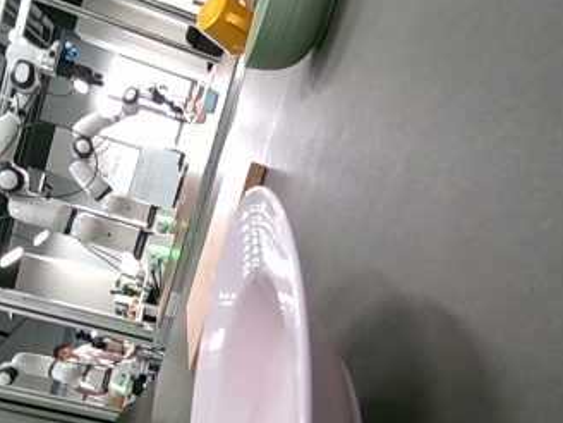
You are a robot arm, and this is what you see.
**Taking the point at x=546, y=49 as the reference, how far behind it is the point at x=383, y=318 in depth? Answer in a sentence.**
The camera's distance to the point at x=383, y=318 is greater than its distance to the point at x=546, y=49 by 5.9 centimeters.

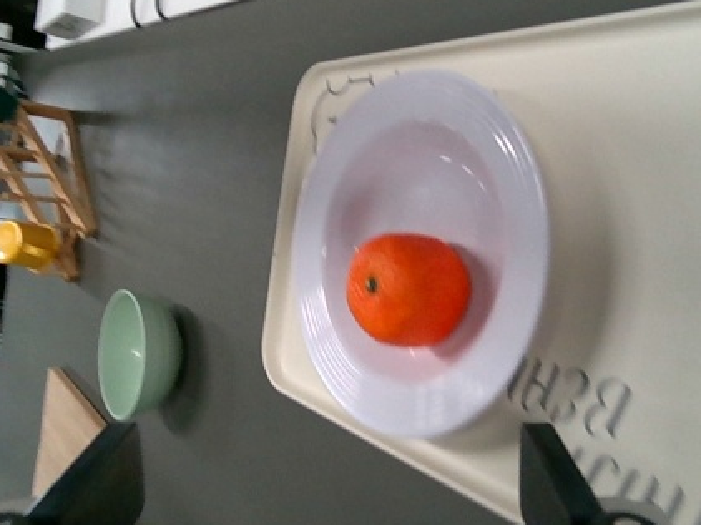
**Taking the point at x=610, y=255 as the reference, how far behind it is the point at x=103, y=45 in depth? Answer in a sentence.**
The camera's distance to the point at x=103, y=45 is greater than its distance to the point at x=610, y=255 by 69.8 centimeters.

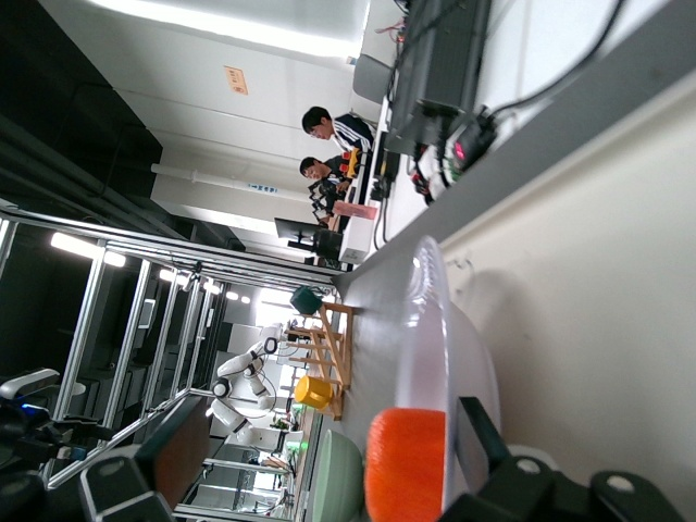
**Taking the point at x=648, y=353 as the reference, how far behind it is the point at x=297, y=71 in depth? Answer in a sentence.**
The camera's distance to the point at x=297, y=71 is greater than its distance to the point at x=648, y=353 by 354.4 centimeters.

